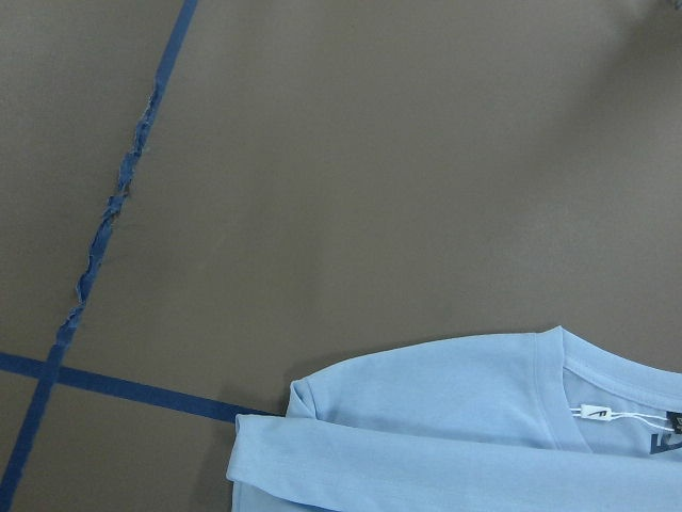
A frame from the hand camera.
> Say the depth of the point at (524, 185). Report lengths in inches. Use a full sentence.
Looking through the camera, the point at (524, 185) is about 14 inches away.
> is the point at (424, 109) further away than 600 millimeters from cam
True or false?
false
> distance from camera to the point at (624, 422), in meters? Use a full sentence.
Seen from the camera, the point at (624, 422) lies at a depth of 0.30 meters.
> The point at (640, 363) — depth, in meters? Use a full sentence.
In camera coordinates, the point at (640, 363) has a depth of 0.32 meters.
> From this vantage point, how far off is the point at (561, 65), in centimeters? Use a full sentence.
In this image, the depth of the point at (561, 65) is roughly 37 centimeters.
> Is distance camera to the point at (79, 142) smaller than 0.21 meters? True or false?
false
